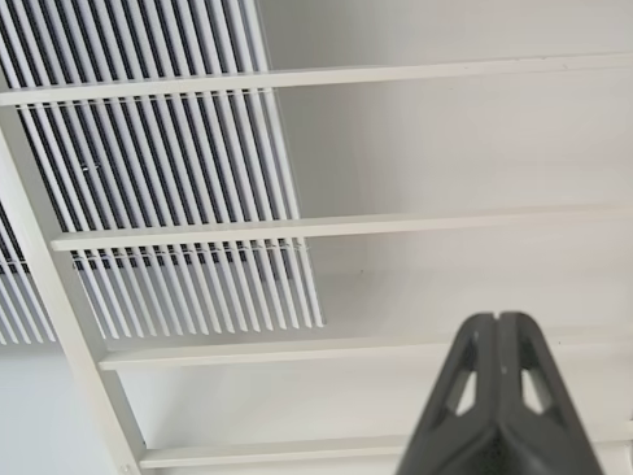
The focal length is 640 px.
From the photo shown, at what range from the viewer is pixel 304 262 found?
3.128ft

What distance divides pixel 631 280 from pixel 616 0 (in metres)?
0.459

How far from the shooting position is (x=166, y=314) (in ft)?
3.402

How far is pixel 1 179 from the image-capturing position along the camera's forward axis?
0.917m

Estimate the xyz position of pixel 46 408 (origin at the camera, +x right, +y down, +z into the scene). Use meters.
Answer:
(-0.463, 0.303, 1.242)

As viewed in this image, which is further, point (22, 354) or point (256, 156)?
point (22, 354)

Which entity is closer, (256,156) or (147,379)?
(256,156)

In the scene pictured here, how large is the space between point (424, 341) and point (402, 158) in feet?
1.050

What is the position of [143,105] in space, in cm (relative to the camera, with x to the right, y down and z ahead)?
(-20.8, -16.4, 88.5)

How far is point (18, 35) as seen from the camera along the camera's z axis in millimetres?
885

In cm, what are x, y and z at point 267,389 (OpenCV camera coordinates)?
(-7.8, 25.9, 112.0)

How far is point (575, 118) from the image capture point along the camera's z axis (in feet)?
3.149

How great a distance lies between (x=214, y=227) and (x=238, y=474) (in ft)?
1.474

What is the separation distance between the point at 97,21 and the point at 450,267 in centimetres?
62.3

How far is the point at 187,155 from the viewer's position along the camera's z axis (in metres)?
0.903

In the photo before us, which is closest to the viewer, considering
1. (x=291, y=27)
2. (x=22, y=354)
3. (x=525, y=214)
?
(x=525, y=214)

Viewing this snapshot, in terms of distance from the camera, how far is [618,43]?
0.899 m

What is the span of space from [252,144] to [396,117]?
0.268m

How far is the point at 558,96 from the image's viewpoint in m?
0.954

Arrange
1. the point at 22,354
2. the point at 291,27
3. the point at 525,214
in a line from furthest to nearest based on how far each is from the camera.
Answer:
the point at 22,354 → the point at 291,27 → the point at 525,214

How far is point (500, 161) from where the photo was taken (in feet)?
3.341

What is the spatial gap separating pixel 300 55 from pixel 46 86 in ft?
1.120

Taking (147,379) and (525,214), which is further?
(147,379)
